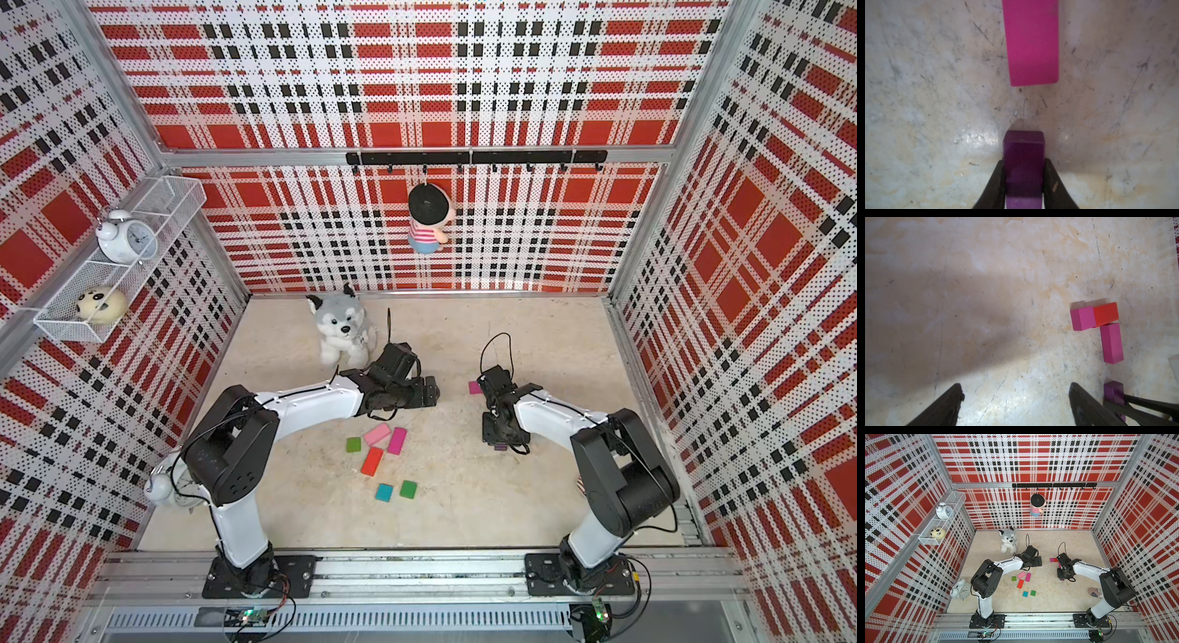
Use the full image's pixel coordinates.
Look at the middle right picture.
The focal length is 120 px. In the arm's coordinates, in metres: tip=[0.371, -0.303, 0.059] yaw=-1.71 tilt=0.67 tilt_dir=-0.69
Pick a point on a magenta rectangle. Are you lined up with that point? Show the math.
Magenta rectangle: at (1112, 344)
Where the gripper would land if lowered straight down: (999, 372)
Offset right in the image ≈ 0.184 m
Offset up in the image ≈ 0.026 m
Image right, in the arm's axes = (cos(yaw), sin(yaw)) = (cos(-1.71), sin(-1.71)) = (-0.139, -0.990)
Image up, in the arm's axes = (-sin(yaw), cos(yaw)) = (0.990, -0.139)
Move = offset right * image right + offset up * image up = 0.184 * (-0.139, -0.990) + 0.026 * (0.990, -0.139) = (0.000, -0.186) m
Target = tip + move = (0.371, -0.303) + (0.000, -0.186) = (0.371, -0.489) m
Distance to move = sqrt(0.000^2 + (-0.186)^2) = 0.186 m
Lined up (within 0.02 m)? 0.186 >= 0.02, so no
